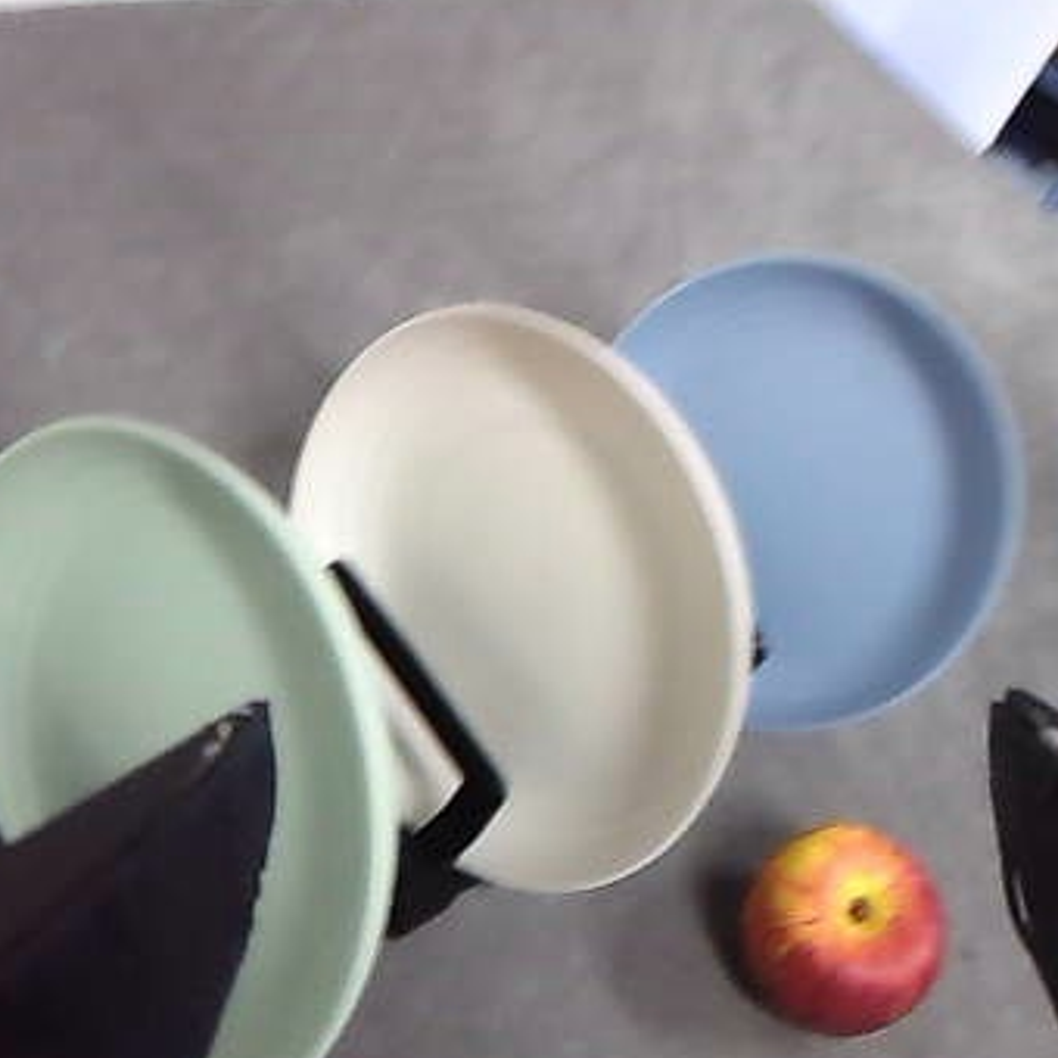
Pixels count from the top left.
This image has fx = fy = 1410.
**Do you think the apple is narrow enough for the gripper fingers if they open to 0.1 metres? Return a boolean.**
True

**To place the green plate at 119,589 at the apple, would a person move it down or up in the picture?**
down

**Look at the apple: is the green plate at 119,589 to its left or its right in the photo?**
left

